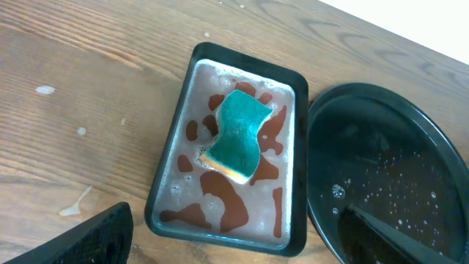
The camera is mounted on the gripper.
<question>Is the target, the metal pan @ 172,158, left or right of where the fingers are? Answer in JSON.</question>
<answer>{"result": "left"}</answer>
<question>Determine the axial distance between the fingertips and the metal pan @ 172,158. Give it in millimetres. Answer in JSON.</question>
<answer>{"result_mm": 181}</answer>
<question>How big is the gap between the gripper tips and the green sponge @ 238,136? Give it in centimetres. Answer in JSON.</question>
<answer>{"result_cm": 21.7}</answer>
